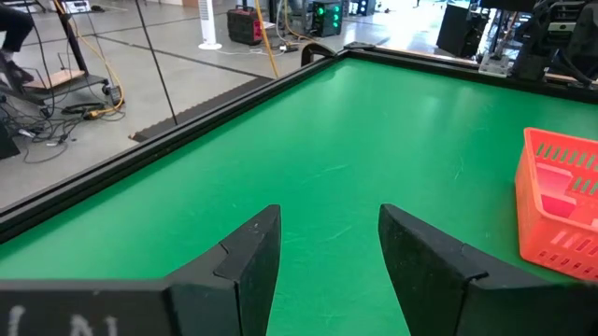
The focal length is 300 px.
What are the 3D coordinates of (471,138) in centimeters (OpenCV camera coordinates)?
(22.8, -4.3, 40.3)

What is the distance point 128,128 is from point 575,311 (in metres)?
2.33

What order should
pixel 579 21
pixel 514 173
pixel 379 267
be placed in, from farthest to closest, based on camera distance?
pixel 579 21 > pixel 514 173 > pixel 379 267

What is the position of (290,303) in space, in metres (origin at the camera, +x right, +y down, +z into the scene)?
(-0.008, 0.091, 0.206)

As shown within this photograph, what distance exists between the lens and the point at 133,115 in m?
2.18

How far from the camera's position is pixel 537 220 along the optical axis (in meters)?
0.21

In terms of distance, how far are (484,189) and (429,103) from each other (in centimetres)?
22.8

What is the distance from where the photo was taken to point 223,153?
0.36 meters

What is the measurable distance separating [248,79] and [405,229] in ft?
10.01

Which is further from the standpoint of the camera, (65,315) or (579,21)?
(579,21)

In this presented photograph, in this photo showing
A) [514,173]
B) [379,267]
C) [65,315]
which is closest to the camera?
[65,315]

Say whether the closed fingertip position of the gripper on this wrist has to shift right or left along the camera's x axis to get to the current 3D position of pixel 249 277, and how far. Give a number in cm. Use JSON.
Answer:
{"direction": "left", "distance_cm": 2.1}

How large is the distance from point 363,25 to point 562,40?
515.7cm

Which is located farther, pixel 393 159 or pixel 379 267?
pixel 393 159

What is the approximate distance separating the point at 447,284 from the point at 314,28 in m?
5.11

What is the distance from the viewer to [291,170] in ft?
1.09

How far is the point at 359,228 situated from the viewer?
0.870 feet

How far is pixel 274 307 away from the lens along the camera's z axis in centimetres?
20.3

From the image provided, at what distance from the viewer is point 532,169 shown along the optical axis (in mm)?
239

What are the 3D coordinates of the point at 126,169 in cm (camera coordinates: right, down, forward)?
(-18.3, -0.2, 31.4)

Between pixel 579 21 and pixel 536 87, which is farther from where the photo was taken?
pixel 536 87

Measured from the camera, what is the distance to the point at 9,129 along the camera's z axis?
1.88 metres

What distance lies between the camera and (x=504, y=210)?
289 mm

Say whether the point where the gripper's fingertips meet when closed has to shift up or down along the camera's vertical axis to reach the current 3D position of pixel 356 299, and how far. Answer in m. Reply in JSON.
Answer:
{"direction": "down", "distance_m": 0.070}

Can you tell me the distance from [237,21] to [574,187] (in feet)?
14.35

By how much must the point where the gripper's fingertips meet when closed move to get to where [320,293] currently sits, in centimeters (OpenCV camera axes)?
(0.4, 6.7, 10.3)

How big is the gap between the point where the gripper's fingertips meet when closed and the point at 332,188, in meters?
0.20
